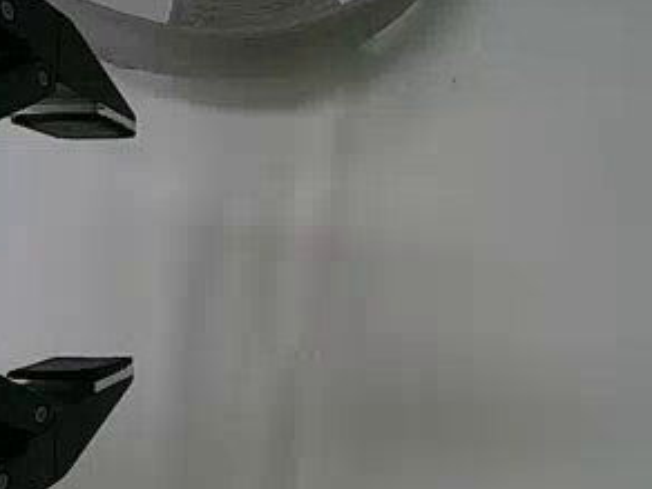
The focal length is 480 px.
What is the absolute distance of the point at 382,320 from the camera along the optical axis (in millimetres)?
270

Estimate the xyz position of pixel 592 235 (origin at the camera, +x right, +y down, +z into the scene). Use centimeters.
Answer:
(16.5, -0.5, 29.2)

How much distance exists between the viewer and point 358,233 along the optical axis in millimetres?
269

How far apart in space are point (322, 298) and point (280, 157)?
0.263 feet

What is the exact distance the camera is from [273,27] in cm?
22.2

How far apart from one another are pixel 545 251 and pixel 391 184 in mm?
104

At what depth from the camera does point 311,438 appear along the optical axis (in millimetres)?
263

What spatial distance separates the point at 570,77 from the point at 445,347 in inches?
7.22

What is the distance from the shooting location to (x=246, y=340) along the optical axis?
0.26 meters

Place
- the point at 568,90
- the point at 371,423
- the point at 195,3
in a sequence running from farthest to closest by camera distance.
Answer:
the point at 568,90 → the point at 371,423 → the point at 195,3

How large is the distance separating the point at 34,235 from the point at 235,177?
0.10 m

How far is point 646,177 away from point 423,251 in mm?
157

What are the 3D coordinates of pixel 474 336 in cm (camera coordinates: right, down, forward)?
(8.7, 5.4, 27.9)

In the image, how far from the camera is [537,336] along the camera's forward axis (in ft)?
0.94

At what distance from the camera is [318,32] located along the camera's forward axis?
0.23 meters

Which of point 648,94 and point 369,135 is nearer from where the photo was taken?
point 369,135

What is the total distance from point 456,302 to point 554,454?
114 millimetres

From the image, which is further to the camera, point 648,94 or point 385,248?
point 648,94

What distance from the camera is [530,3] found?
0.951 feet

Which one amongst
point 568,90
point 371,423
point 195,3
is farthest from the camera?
point 568,90

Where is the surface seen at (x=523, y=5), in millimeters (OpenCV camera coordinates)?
(121, -146, 289)

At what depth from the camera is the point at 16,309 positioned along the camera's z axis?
241 millimetres
